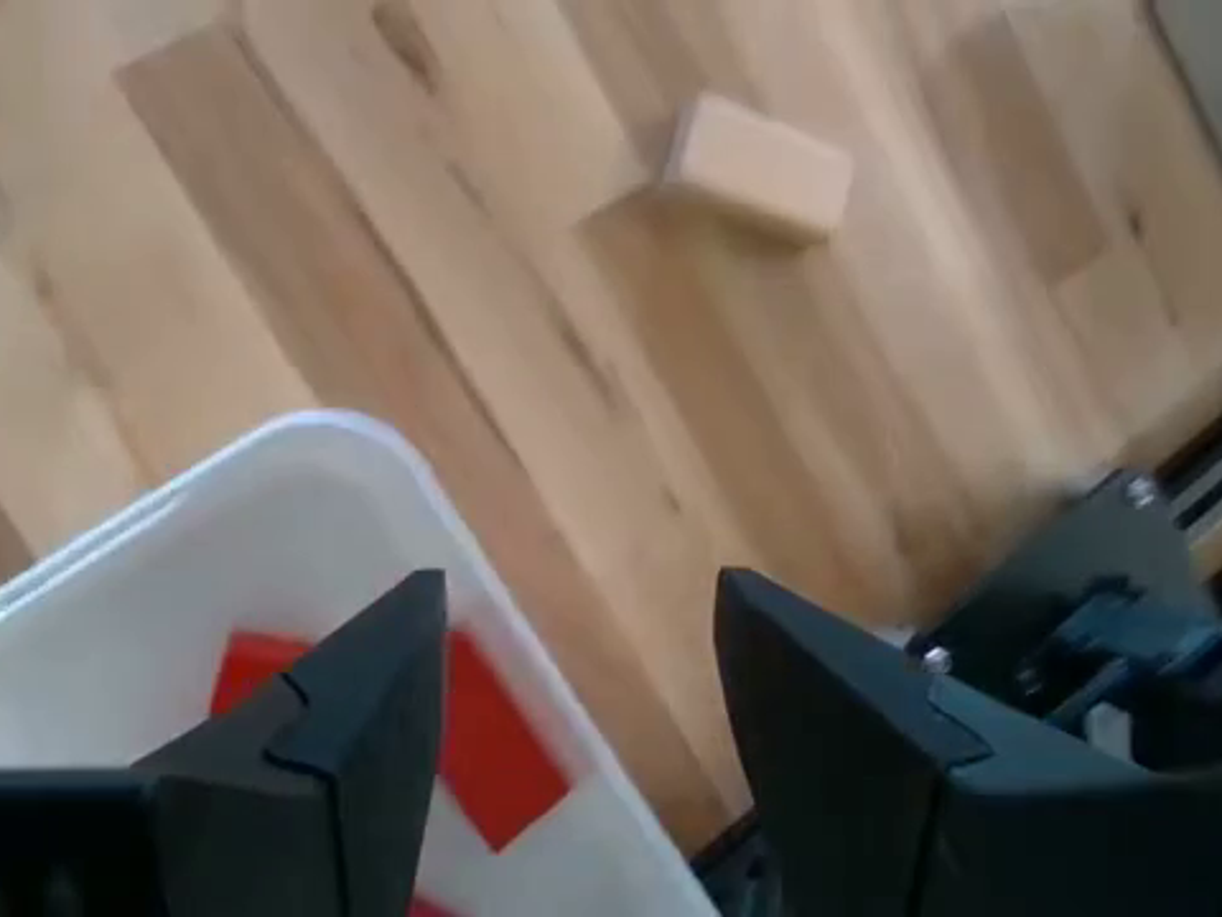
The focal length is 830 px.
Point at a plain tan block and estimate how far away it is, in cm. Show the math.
Pixel: (747, 164)
Endpoints: (676, 135), (843, 205)
Size in pixels = sqrt((843 - 676)^2 + (205 - 135)^2) = 181 px
Real size: about 6.3 cm
Depth = focal length * real size / size in pixels = 830 * 6.3 / 181 = 28.9 cm
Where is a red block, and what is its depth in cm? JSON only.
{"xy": [500, 767], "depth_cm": 25.0}
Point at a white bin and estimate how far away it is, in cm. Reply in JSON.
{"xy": [57, 676], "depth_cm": 22.9}
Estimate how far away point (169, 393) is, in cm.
23.8
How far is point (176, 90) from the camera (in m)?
0.238
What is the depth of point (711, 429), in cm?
28.5
